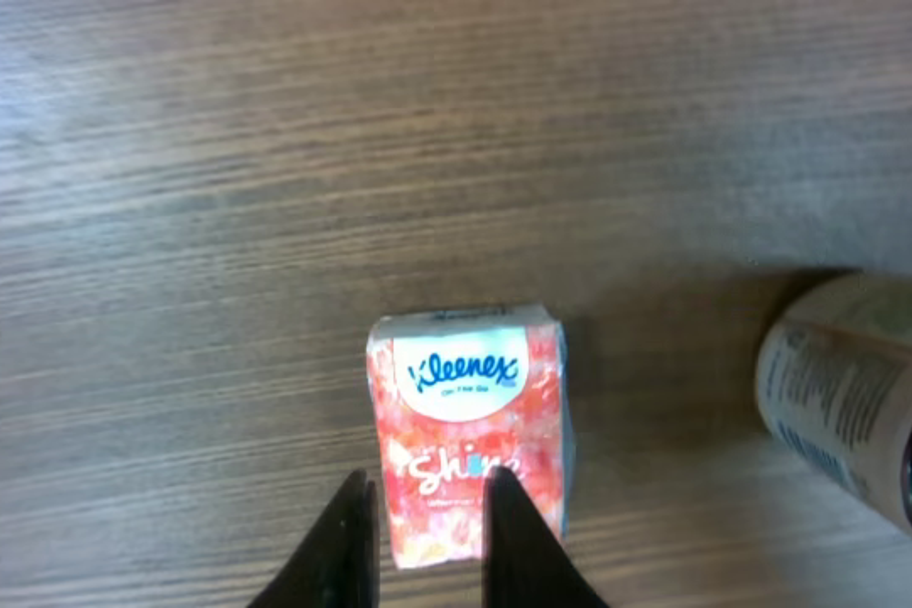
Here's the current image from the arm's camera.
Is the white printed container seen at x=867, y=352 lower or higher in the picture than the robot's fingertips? In the picture, the white printed container seen at x=867, y=352 appears higher than the robot's fingertips.
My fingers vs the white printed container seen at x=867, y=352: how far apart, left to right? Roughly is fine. For the white printed container seen at x=867, y=352: 0.11 meters right.
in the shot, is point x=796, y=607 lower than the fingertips Yes.
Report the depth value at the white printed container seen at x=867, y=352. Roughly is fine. It's about 0.14 meters away.
